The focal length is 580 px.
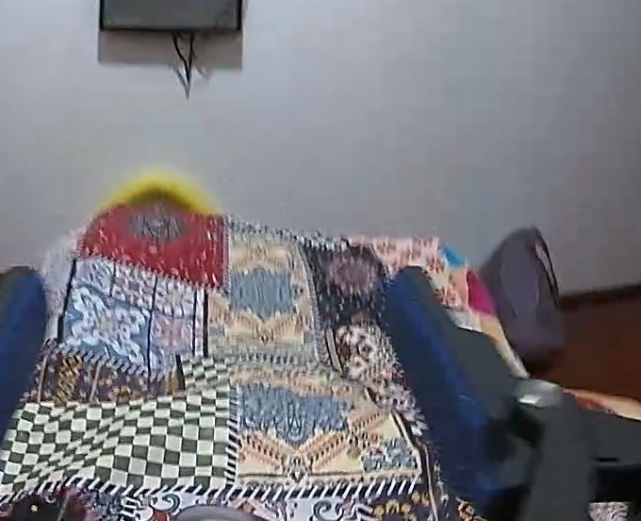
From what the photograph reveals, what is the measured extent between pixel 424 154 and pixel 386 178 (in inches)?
5.78

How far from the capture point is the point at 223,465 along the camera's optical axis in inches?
20.04

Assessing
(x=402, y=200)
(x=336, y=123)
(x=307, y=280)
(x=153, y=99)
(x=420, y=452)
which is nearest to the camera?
(x=420, y=452)

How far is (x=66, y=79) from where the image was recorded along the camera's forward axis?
149.2 centimetres

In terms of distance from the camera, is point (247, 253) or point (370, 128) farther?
point (370, 128)

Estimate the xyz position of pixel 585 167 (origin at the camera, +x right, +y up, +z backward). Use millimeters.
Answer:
(982, 286, -1954)

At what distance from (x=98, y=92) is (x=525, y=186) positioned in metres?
1.432

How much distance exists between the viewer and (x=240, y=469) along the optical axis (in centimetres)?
50.6

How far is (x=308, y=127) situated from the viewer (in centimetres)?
169.2

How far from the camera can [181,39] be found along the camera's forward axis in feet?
4.980

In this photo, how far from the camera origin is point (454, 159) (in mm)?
1826

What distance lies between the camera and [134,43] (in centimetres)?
149.5

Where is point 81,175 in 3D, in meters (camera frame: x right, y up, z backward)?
(-0.709, 0.240, -1.608)

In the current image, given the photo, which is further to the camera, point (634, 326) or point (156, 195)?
point (634, 326)

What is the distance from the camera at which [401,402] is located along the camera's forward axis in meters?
0.751

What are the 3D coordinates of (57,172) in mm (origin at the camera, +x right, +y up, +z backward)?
(-783, 245, -1588)

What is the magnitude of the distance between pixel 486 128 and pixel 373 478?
1.521 m

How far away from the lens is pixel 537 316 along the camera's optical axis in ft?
5.660

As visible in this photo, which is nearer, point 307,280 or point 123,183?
point 307,280

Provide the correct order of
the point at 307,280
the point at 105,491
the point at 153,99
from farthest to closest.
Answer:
the point at 153,99
the point at 307,280
the point at 105,491

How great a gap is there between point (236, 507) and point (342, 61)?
55.83 inches

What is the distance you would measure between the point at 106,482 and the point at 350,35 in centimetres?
145.9

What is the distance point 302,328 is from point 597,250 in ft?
5.410
